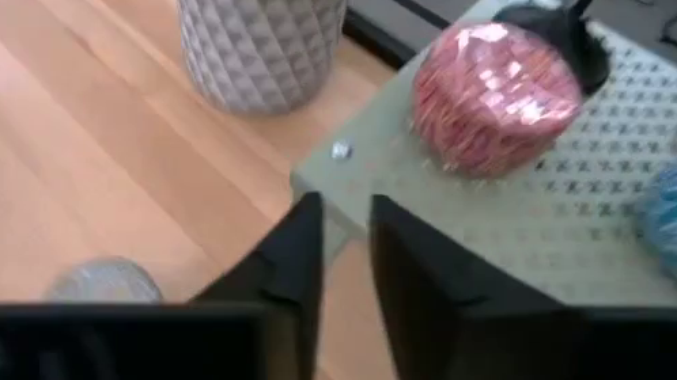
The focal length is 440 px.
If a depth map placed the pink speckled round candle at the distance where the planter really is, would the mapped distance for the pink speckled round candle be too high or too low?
Too high.

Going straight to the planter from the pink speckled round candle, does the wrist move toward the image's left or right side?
Left.

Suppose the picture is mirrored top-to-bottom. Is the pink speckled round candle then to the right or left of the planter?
Right.

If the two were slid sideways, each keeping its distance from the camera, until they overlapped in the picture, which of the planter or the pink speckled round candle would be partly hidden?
The planter.

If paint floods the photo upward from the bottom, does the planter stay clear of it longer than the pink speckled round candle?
Yes.

